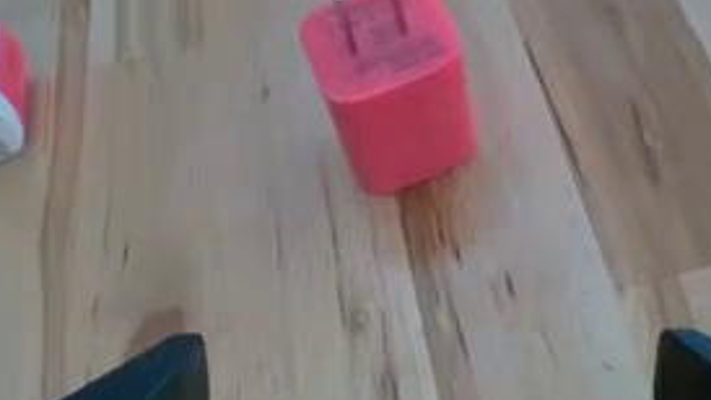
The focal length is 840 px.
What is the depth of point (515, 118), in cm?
22.2
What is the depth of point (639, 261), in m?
0.192
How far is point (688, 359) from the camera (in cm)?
9.8
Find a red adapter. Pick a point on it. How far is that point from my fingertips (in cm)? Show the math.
Where the fingertips would meet: at (451, 363), depth ≈ 10.9 cm
Red adapter: at (380, 37), depth ≈ 19.3 cm
Ahead = object depth - fingertip depth = 19.3 - 10.9 = 8.4 cm
Right of the fingertips ≈ -0.8 cm
Down from the fingertips ≈ -6.0 cm
Total distance = √(ahead² + right² + down²) = √(8.4² + (-0.8)² + (-6.0)²) = 10.4 cm
